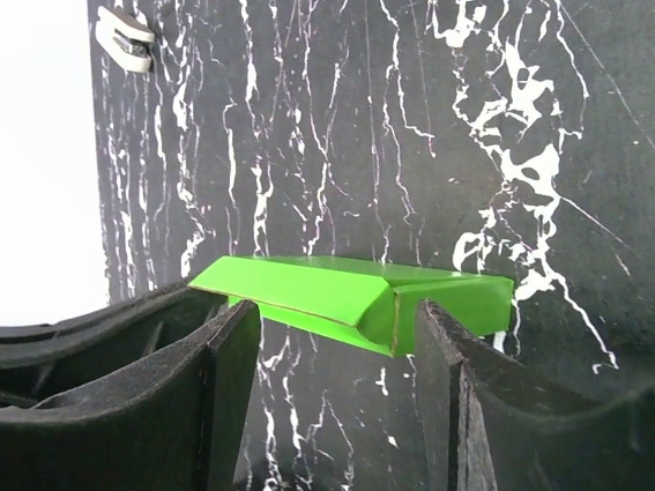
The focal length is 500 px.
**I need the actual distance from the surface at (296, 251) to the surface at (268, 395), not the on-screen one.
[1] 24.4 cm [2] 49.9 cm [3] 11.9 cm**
[3]

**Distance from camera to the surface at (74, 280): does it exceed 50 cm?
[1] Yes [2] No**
[1]

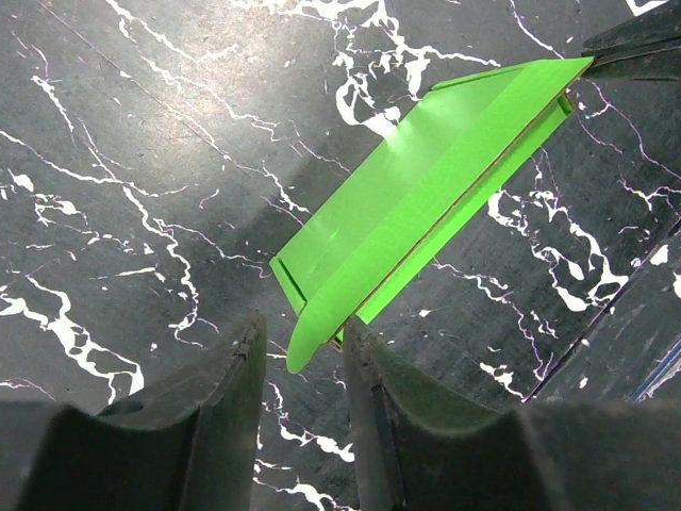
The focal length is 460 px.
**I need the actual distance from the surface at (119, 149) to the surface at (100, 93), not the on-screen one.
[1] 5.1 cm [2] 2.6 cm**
[2]

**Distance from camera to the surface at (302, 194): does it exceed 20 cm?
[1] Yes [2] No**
[1]

